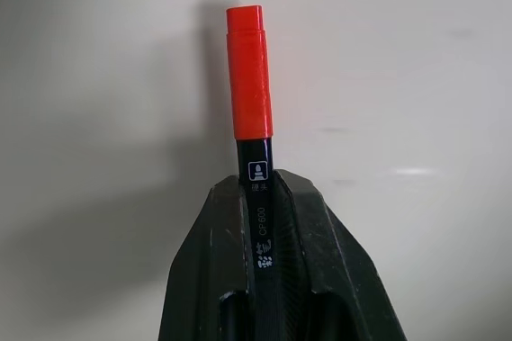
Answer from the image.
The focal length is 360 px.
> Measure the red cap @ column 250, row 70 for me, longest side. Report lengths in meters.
about 0.034 meters
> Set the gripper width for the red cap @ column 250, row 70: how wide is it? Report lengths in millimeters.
about 10 millimeters
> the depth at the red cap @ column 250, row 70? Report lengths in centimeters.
about 9.3 centimeters
